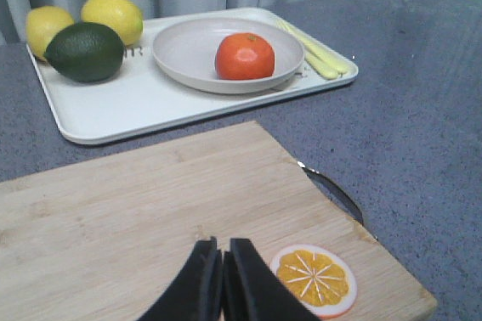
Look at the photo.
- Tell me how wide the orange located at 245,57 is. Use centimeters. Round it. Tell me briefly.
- I'd put it at 7cm.
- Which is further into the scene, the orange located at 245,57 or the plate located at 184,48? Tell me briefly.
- The plate, by depth.
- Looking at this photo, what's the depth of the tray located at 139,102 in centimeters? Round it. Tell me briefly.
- Looks like 48cm.
